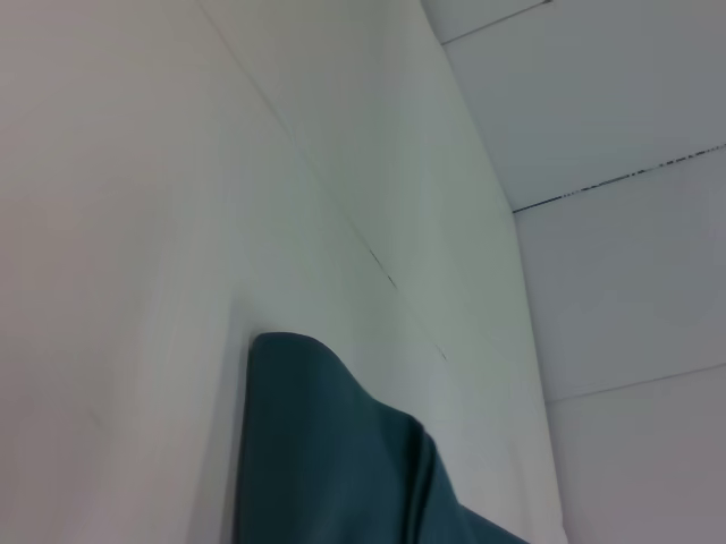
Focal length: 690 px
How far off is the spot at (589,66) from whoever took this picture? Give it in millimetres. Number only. 1016
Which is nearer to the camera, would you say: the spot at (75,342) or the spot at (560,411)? spot at (75,342)
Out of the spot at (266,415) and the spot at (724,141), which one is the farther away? spot at (724,141)
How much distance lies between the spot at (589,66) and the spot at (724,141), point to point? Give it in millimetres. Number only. 277
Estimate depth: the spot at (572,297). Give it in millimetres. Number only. 1107
